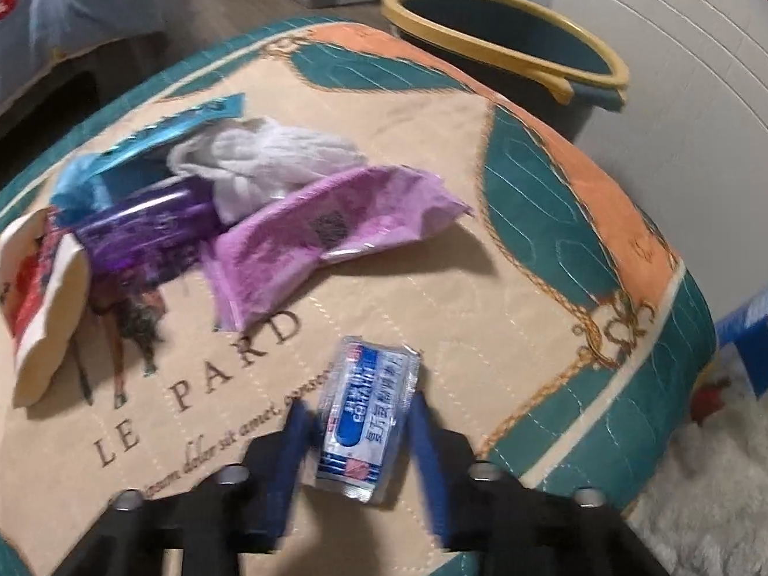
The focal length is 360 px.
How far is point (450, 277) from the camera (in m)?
0.146
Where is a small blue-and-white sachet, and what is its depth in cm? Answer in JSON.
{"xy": [367, 420], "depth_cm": 11.4}
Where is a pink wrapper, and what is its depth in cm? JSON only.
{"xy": [325, 225], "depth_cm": 14.1}
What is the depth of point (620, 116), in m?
0.372
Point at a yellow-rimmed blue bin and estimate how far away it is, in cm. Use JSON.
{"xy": [505, 28], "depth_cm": 31.9}
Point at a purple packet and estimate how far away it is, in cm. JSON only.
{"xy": [151, 225], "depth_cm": 13.5}
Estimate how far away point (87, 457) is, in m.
0.116
